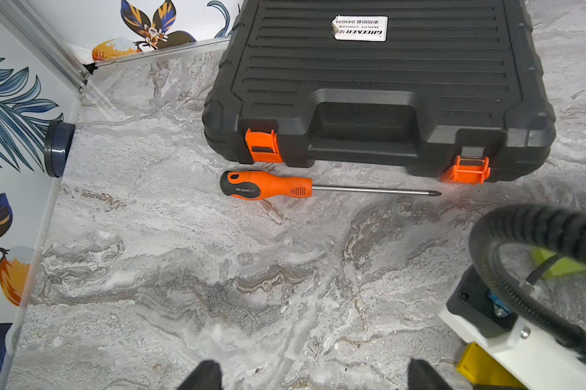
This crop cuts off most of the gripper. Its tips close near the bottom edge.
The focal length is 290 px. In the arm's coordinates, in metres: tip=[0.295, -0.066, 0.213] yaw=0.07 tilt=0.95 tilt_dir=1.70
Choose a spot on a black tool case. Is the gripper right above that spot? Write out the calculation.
Black tool case: pixel (378, 79)
Spot straight below the gripper: (332, 373)
Gap right in the picture: about 0.061 m
Gap up in the picture: about 0.268 m
Picture right, in the arm's axes = (cos(yaw), sin(yaw)) = (cos(0.07), sin(0.07)) = (0.998, 0.070)
Picture up, in the arm's axes = (-sin(yaw), cos(yaw)) = (-0.070, 0.998)
Move = gap right * picture right + gap up * picture up = 0.061 * (0.998, 0.070) + 0.268 * (-0.070, 0.998) = (0.042, 0.272) m
Goal = tip + move = (0.295, -0.066) + (0.042, 0.272) = (0.337, 0.206) m
Distance to move = sqrt(0.042^2 + 0.272^2) = 0.275 m
Lined up (within 0.02 m)? 0.275 >= 0.02, so no
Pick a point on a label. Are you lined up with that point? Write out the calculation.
Label: pixel (360, 27)
Spot straight below the gripper: (332, 373)
Gap right in the picture: about 0.048 m
Gap up in the picture: about 0.351 m
Picture right, in the arm's axes = (cos(yaw), sin(yaw)) = (cos(0.07), sin(0.07)) = (0.998, 0.070)
Picture up, in the arm's axes = (-sin(yaw), cos(yaw)) = (-0.070, 0.998)
Move = gap right * picture right + gap up * picture up = 0.048 * (0.998, 0.070) + 0.351 * (-0.070, 0.998) = (0.023, 0.354) m
Goal = tip + move = (0.295, -0.066) + (0.023, 0.354) = (0.318, 0.288) m
Distance to move = sqrt(0.023^2 + 0.354^2) = 0.355 m
Lined up (within 0.02 m)? 0.355 >= 0.02, so no
